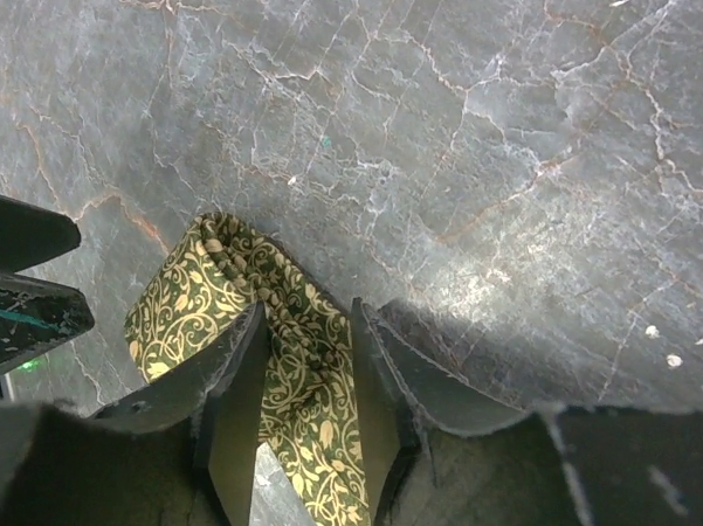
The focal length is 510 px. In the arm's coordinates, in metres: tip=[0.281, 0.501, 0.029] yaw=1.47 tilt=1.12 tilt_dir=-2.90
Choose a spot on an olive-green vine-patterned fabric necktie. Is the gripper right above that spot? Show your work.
Olive-green vine-patterned fabric necktie: pixel (227, 269)
Where the gripper would land: (328, 313)
Gap right in the image ≈ -0.022 m
Gap up in the image ≈ 0.013 m
Image right, in the arm's axes = (cos(yaw), sin(yaw)) = (cos(1.47), sin(1.47)) = (0.101, 0.995)
Image up, in the arm's axes = (-sin(yaw), cos(yaw)) = (-0.995, 0.101)
Move = gap right · image right + gap up · image up = -0.022 · (0.101, 0.995) + 0.013 · (-0.995, 0.101) = (-0.015, -0.021) m
Goal = tip + move = (0.281, 0.501) + (-0.015, -0.021) = (0.266, 0.480) m
Distance to move = √((-0.015)² + (-0.021)²) = 0.026 m
Lined up (within 0.02 m)? 0.026 ≥ 0.02, so no
